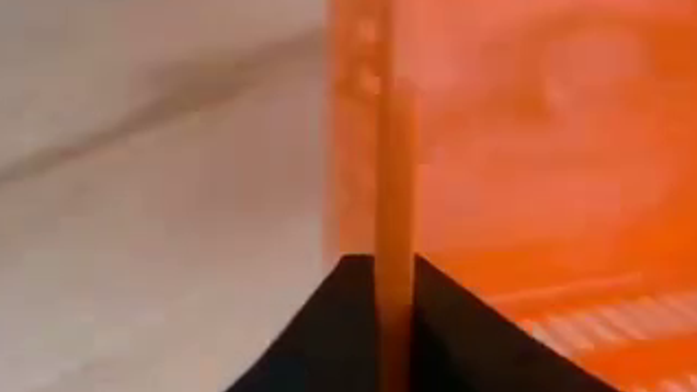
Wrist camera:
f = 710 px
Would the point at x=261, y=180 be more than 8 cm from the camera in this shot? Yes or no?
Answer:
yes
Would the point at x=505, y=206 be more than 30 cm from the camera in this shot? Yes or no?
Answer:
no
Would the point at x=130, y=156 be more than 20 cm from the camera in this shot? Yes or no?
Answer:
no
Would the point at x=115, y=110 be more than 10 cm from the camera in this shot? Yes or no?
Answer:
yes
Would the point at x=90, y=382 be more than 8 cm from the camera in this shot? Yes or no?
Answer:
yes
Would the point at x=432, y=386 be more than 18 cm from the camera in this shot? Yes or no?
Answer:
no
